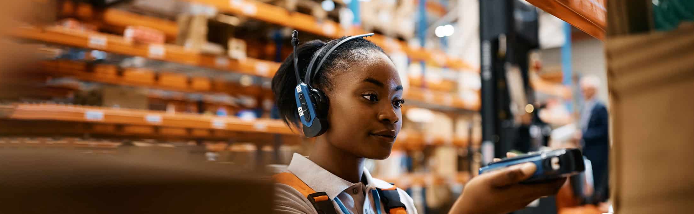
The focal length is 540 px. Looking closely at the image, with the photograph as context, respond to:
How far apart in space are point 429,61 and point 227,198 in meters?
4.71

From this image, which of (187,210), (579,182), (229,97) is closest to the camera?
(187,210)

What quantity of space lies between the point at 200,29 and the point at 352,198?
7.62ft

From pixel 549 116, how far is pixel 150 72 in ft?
14.7

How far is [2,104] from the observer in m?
0.26

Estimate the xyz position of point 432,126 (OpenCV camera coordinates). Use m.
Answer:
(0.77, 0.17, 4.81)

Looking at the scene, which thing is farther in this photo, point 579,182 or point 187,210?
point 579,182

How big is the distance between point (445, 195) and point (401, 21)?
6.07 ft

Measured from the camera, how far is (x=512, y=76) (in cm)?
311

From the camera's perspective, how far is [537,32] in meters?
3.43

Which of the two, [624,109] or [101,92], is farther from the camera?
[101,92]

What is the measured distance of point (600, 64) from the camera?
9.51 m

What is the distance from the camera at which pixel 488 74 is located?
3076 mm

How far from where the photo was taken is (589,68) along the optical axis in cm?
979

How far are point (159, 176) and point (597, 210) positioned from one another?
3082 mm

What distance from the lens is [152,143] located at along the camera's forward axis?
34cm

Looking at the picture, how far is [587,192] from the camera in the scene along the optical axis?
3.42 m

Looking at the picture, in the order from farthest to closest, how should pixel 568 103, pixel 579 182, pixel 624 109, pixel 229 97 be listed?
1. pixel 568 103
2. pixel 229 97
3. pixel 579 182
4. pixel 624 109

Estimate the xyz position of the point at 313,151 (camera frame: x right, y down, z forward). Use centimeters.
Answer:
(-6, 8, 99)

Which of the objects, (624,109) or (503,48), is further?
(503,48)

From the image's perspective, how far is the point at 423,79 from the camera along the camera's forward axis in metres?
4.85

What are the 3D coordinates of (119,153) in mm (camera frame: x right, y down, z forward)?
(-115, 24, 280)

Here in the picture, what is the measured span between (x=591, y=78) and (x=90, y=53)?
4.20 metres
